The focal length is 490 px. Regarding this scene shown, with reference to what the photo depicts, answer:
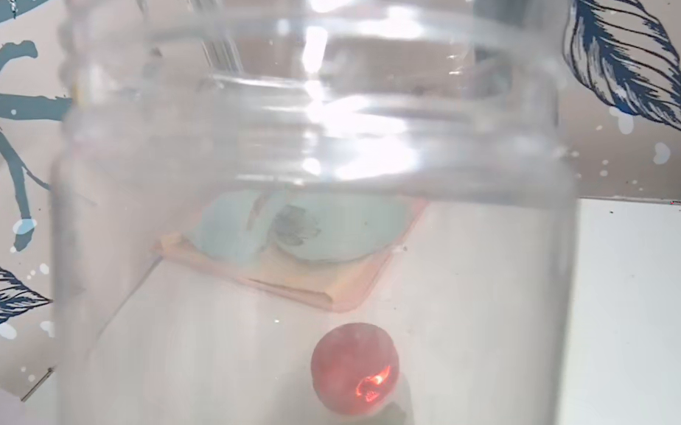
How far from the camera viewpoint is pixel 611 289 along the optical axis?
1.727 feet

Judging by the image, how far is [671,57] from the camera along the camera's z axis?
60.8 centimetres

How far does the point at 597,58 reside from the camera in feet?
2.087

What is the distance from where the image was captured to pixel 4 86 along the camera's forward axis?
0.568 meters

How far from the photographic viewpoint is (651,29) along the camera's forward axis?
23.62 inches

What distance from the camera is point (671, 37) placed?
23.55 inches

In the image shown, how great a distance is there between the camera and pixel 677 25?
0.589 m

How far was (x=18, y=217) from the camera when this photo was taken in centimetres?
58.7
